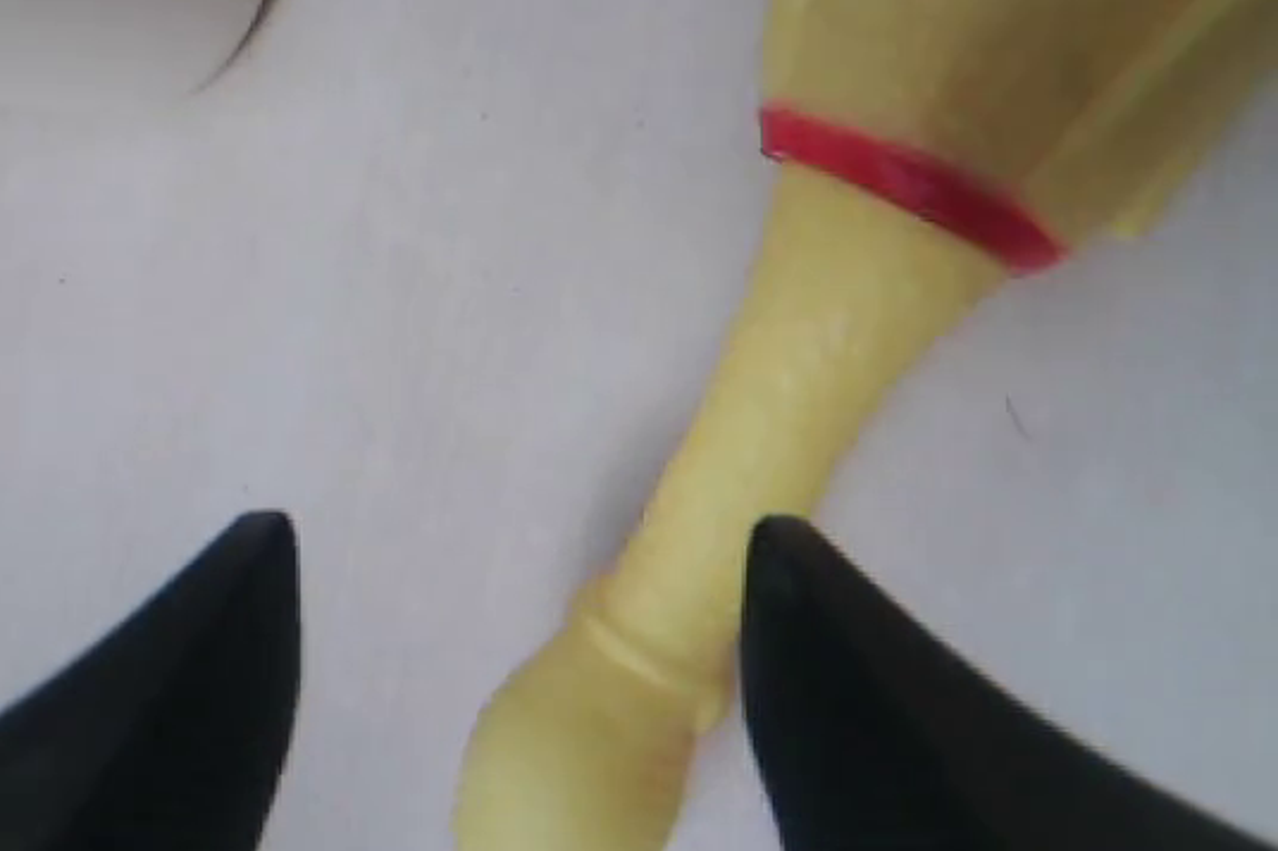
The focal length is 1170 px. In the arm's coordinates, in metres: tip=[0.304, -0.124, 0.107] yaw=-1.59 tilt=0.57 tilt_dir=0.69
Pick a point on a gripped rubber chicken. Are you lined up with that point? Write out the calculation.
Gripped rubber chicken: pixel (1026, 3)
Going straight down, the gripper lands at: (696, 514)
Gap right in the picture ≈ 0.048 m
Gap up in the picture ≈ 0.070 m
Picture right, in the arm's axes = (cos(yaw), sin(yaw)) = (cos(-1.59), sin(-1.59)) = (-0.019, -1.000)
Picture up, in the arm's axes = (-sin(yaw), cos(yaw)) = (1.000, -0.019)
Move = gap right × picture right + gap up × picture up = 0.048 × (-0.019, -1.000) + 0.070 × (1.000, -0.019) = (0.069, -0.049) m
Target = tip + move = (0.304, -0.124) + (0.069, -0.049) = (0.373, -0.173) m
Distance to move = √(0.069² + (-0.049)²) = 0.085 m
Lined up (within 0.02 m)? 0.085 ≥ 0.02, so no
